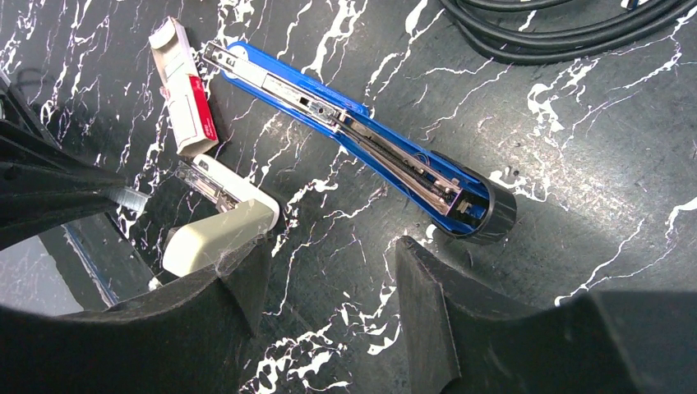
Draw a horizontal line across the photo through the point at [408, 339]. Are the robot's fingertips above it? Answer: yes
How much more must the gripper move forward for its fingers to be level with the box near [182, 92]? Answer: 0.201 metres
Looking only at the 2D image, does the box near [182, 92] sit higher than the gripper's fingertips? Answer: yes
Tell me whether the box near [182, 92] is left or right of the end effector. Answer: left
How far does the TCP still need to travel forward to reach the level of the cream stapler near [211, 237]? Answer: 0.030 metres
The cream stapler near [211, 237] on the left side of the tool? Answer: yes
